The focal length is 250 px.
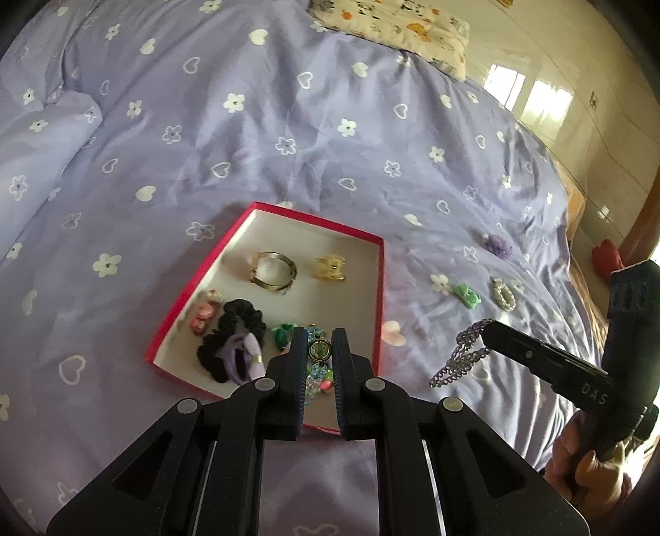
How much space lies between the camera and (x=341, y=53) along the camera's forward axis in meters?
0.395

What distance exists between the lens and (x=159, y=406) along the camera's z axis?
0.566ft

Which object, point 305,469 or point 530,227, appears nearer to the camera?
point 305,469

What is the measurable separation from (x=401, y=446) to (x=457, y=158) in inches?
26.65

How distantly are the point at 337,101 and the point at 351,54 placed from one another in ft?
0.431

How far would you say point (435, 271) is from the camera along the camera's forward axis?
0.390 metres

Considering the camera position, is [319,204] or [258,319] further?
[319,204]

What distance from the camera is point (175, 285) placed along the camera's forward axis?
0.267m

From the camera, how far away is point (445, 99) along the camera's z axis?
471 millimetres

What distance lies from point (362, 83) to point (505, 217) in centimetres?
54.8

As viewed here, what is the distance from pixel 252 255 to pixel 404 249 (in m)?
0.244

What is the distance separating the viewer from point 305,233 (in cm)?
38.9

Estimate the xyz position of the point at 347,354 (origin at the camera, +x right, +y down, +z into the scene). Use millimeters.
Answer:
(12, 32, 95)

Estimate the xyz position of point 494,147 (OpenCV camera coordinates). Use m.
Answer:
(0.498, -0.348, 0.527)

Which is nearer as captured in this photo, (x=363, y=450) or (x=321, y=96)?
(x=363, y=450)

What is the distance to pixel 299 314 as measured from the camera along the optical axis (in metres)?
0.289

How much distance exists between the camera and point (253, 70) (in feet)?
1.211

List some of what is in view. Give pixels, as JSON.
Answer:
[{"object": "beaded bracelet", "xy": [319, 373]}]
